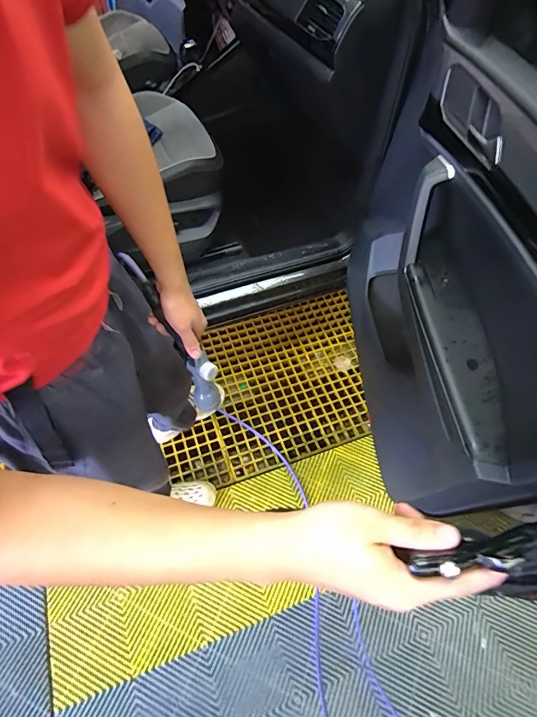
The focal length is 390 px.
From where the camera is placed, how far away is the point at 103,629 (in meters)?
1.091

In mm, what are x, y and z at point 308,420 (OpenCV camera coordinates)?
(151, 236, 1467)

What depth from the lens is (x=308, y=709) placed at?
1.007 metres

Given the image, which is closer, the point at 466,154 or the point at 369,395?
the point at 466,154

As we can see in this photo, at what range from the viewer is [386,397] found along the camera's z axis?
820 millimetres

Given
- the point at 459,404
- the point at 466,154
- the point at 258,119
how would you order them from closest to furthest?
the point at 459,404, the point at 466,154, the point at 258,119

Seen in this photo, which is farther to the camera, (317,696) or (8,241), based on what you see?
(317,696)

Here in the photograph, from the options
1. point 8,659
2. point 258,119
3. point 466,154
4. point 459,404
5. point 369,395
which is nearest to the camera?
point 459,404

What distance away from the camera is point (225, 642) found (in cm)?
109.1

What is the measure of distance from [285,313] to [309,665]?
125.2cm

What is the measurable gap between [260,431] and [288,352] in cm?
37.6

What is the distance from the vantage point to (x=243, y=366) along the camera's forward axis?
1.581 meters

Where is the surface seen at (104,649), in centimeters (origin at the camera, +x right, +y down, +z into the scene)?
(-45.7, 80.8, 107.2)

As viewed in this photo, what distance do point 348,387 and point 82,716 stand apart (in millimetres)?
1275

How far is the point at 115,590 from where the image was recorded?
114.6 cm

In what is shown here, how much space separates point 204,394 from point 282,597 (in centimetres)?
79.3

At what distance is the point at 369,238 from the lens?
104.4 cm

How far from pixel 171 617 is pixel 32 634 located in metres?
0.391

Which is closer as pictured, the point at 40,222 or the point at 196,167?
the point at 40,222

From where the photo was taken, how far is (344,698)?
101.8 cm

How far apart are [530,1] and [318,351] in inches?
46.03

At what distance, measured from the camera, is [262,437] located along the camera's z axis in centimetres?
142.8

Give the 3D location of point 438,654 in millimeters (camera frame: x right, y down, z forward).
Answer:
(486, 844, 1101)
